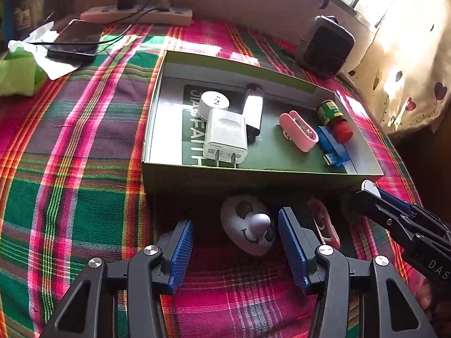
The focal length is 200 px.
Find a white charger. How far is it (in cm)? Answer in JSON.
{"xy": [225, 144], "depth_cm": 14.4}
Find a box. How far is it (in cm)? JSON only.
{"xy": [173, 102], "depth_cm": 18.2}
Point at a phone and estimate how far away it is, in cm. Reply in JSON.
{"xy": [88, 52], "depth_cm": 17.2}
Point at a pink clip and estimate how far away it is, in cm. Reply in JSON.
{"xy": [298, 130], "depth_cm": 20.0}
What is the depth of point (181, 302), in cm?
9.2
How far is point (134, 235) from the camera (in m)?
0.106
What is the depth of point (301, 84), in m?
0.244
